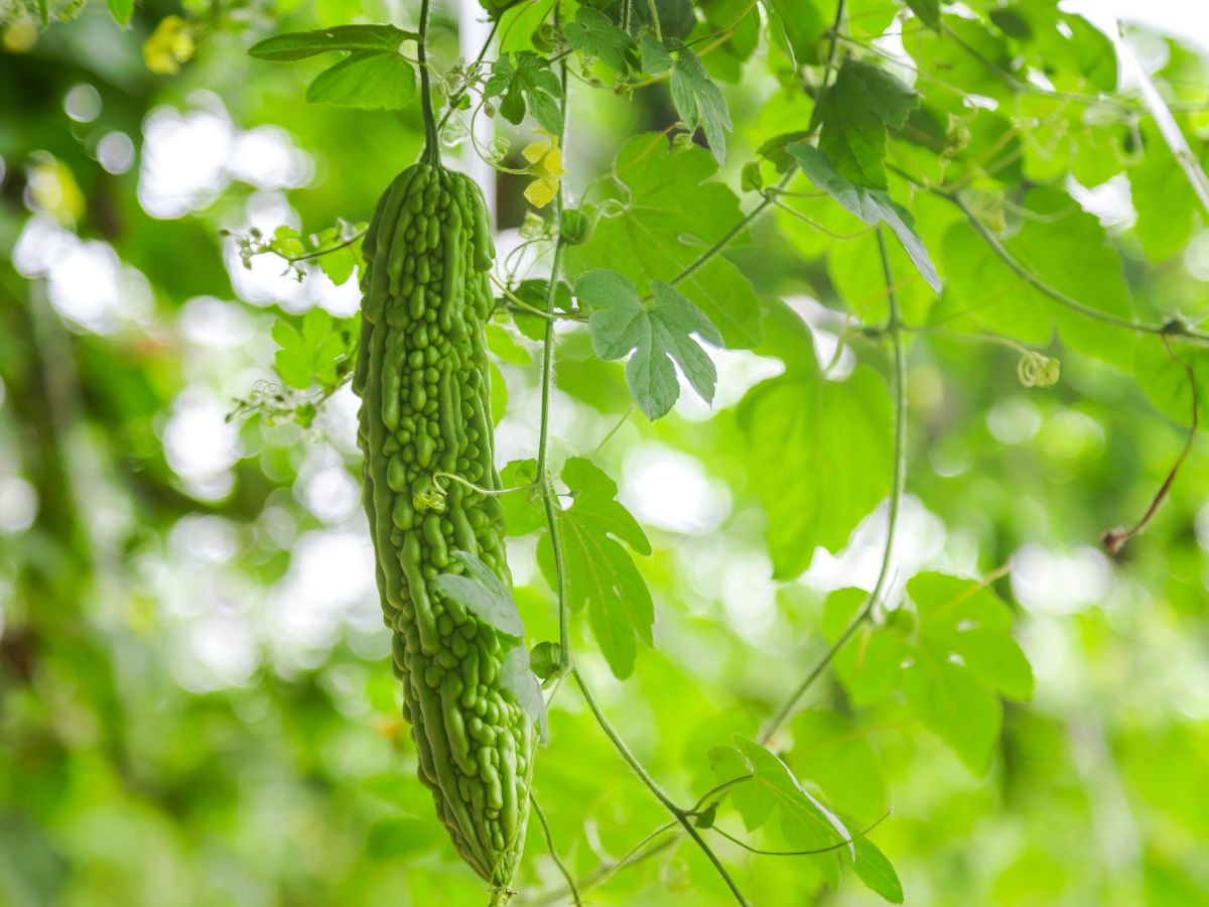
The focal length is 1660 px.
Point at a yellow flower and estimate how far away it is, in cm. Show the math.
Position in the image: (543, 169)
Opposite edges: (540, 207), (546, 132)
Size in pixels = √((546 − 540)² + (207 − 132)²) = 75 px
Physical size ≈ 2.5 cm
Depth = focal length × physical size ÷ size in pixels = 1660 × 2.5 ÷ 75 = 55.3 cm
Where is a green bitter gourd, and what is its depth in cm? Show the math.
Position in the image: (431, 525)
Opposite edges: (407, 168), (498, 900)
Size in pixels = √((498 − 407)² + (900 − 168)²) = 738 px
Physical size ≈ 22.9 cm
Depth = focal length × physical size ÷ size in pixels = 1660 × 22.9 ÷ 738 = 51.5 cm
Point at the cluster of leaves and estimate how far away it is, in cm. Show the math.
Position in the image: (306, 249)
Opposite edges: (219, 232), (361, 253)
Size in pixels = √((361 − 219)² + (253 − 232)²) = 144 px
Physical size ≈ 5.3 cm
Depth = focal length × physical size ÷ size in pixels = 1660 × 5.3 ÷ 144 = 61.1 cm
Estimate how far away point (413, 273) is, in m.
0.524
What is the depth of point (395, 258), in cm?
52.4
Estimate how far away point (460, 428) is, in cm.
52.2
